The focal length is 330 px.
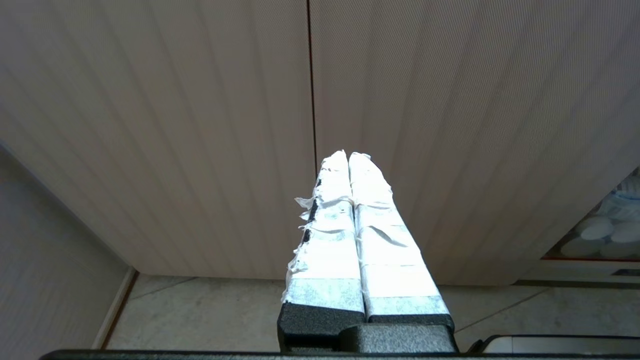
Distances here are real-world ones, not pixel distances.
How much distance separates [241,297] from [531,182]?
62.8 cm

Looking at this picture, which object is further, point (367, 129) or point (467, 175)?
point (467, 175)

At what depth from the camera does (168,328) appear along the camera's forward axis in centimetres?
72.1

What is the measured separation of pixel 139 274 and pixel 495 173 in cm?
81.0

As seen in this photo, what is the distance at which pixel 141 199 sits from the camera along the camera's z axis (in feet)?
1.697

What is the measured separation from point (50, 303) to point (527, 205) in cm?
81.0

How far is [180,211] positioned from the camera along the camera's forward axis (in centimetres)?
53.8

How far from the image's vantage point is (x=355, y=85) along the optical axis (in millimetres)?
338

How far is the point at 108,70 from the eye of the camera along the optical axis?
1.116 ft

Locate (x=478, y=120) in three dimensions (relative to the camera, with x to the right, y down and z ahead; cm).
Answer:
(17.6, -7.3, 36.7)

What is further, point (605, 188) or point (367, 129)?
point (605, 188)

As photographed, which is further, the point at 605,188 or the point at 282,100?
the point at 605,188

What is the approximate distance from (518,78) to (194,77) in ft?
1.076

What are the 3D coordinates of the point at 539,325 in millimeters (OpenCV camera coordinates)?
(471, 302, 707)

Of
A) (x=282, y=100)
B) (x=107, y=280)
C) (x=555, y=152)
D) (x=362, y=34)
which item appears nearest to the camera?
(x=362, y=34)

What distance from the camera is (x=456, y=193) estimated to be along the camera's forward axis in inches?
18.50

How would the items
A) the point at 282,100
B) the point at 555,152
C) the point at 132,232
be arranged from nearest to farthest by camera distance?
the point at 282,100
the point at 555,152
the point at 132,232

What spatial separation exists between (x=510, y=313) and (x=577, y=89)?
0.569 m

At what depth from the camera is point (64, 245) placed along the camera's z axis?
1.971 feet

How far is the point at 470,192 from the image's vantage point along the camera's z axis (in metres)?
0.465

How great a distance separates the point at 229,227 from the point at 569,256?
2.356 feet

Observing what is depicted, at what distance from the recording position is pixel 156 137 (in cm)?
41.1

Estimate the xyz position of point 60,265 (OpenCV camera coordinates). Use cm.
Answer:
(-47.7, 14.7, 59.5)
